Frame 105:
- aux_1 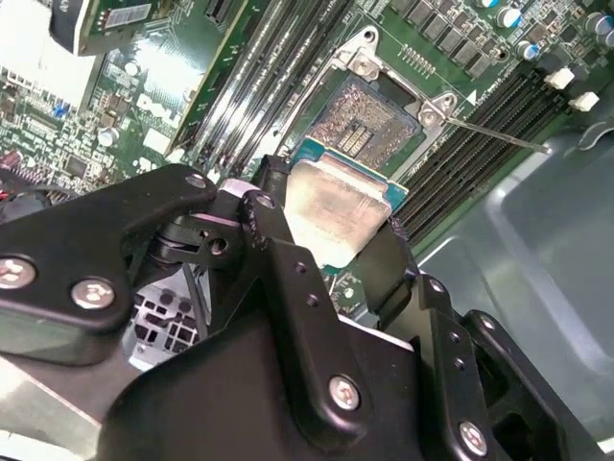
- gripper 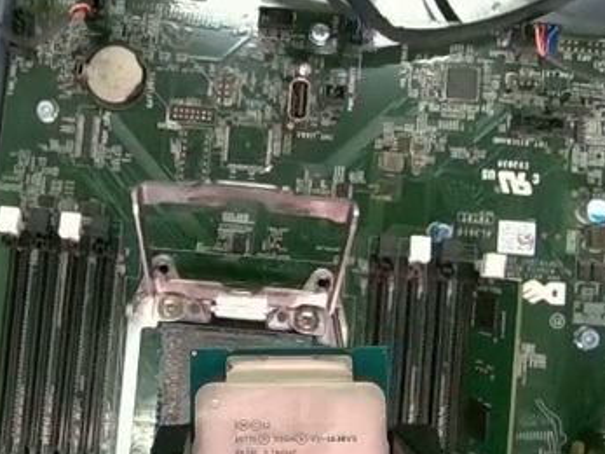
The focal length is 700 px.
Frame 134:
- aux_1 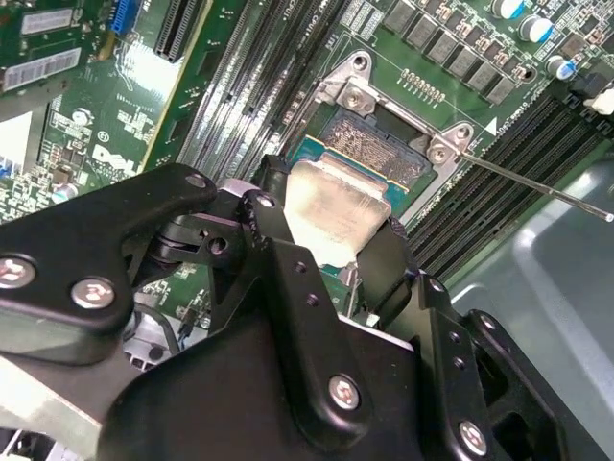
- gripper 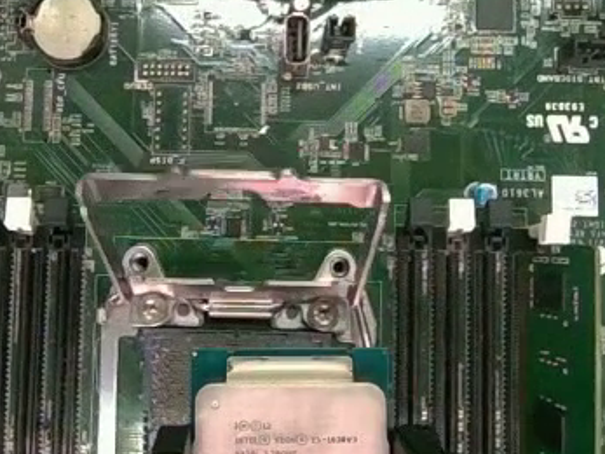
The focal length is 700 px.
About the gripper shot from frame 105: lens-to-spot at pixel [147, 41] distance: 242 millimetres
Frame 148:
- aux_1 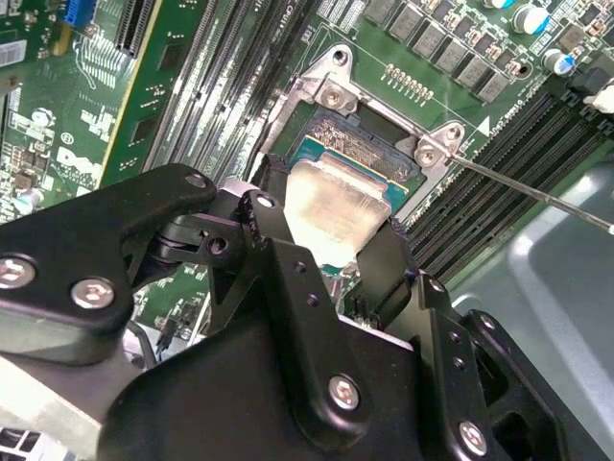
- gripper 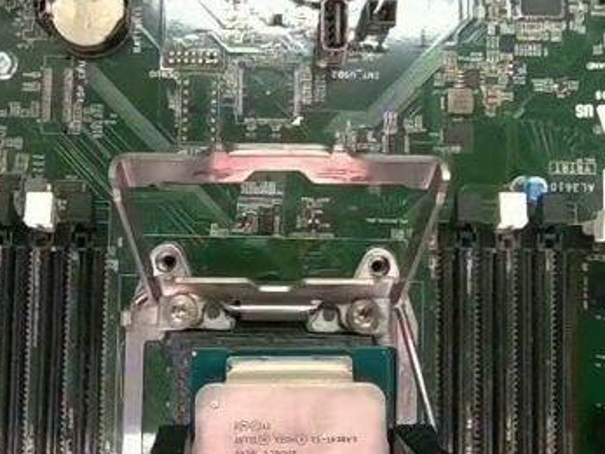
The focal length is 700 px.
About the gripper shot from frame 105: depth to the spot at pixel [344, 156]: 245 millimetres
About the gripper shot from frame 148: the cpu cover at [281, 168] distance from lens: 184 millimetres
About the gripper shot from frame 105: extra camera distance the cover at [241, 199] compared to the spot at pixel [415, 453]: 100 millimetres
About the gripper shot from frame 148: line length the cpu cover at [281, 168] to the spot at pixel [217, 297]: 38 millimetres
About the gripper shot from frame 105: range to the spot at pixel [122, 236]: 239 millimetres
